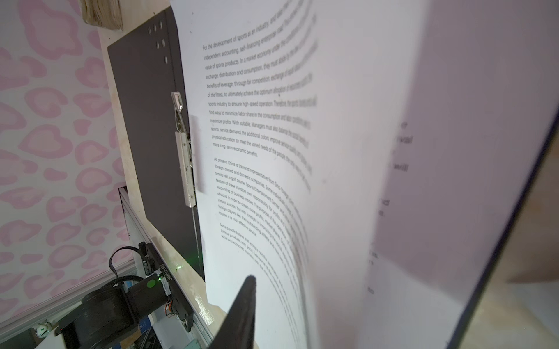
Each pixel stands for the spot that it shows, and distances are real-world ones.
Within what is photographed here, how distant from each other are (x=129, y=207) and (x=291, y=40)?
60.8cm

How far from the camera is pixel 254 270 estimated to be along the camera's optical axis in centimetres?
18.0

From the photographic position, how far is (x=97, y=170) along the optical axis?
0.51 m

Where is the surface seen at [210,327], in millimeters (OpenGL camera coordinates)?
(-110, -233, -320)

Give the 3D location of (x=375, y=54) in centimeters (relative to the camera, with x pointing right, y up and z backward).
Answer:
(4.0, 4.6, -8.0)

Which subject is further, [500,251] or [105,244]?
[105,244]

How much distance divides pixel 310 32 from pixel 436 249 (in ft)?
0.35

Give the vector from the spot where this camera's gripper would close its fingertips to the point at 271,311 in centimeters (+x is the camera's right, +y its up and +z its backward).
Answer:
(-0.5, -6.7, -8.5)

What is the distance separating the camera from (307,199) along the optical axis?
12.1 cm

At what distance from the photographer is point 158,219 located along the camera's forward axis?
36.2cm

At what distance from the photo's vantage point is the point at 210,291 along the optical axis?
0.846 feet

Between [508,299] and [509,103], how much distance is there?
70mm

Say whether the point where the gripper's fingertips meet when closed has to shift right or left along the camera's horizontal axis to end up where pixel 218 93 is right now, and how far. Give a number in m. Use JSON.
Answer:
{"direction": "left", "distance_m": 0.045}

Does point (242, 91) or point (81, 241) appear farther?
point (81, 241)

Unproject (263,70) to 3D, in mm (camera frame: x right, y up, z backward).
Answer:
(-9, 60, -120)

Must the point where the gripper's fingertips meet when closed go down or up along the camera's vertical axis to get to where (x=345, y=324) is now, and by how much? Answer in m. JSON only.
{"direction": "down", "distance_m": 0.039}

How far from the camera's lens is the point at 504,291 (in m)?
0.07

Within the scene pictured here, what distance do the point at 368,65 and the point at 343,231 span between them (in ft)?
0.26

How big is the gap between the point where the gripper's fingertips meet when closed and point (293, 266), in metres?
0.05

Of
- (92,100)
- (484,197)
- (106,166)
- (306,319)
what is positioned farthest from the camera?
(106,166)

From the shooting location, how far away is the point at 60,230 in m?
0.51

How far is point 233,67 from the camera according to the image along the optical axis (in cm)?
13.7

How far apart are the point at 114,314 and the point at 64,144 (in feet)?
1.23

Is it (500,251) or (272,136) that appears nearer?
(500,251)

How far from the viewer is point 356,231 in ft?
0.34

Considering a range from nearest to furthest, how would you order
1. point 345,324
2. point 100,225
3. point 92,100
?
point 345,324 → point 92,100 → point 100,225

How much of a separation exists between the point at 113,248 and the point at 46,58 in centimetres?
51.2
